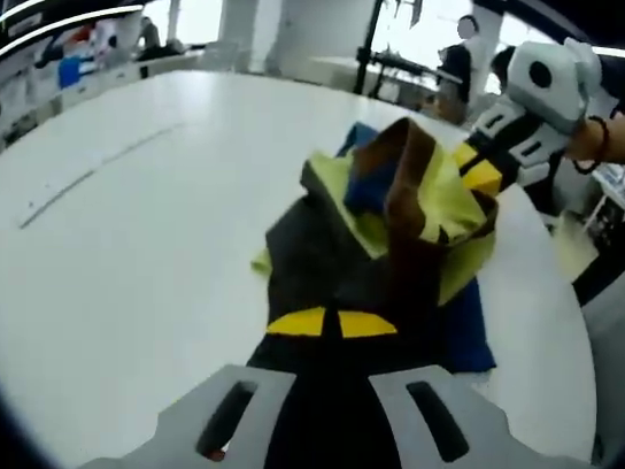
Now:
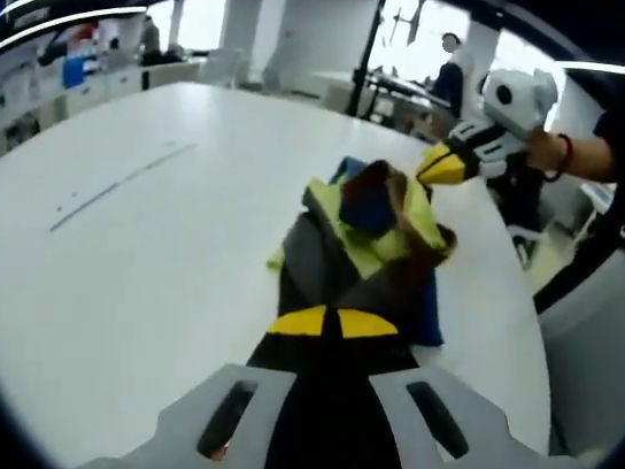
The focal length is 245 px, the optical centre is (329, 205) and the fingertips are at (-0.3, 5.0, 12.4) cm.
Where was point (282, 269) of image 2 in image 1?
[272, 271]
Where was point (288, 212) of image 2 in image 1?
[284, 193]
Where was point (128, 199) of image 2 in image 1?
[108, 185]
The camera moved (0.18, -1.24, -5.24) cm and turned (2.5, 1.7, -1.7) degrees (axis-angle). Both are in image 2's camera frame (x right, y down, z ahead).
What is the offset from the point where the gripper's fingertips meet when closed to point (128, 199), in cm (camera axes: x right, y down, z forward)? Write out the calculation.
Same point in image 1: (108, 185)
Lens distortion: too large to triangulate
Depth by eye ≈ 22.1 cm
Right of the camera ≈ -24.3 cm
Down from the camera ≈ -0.8 cm
From the fingertips = (right, down, depth) - fingertips = (-24.3, -0.8, 22.1) - (-0.3, 5.0, 12.4) = (-24.0, -5.8, 9.7) cm
Would the fingertips close on that exact spot? no
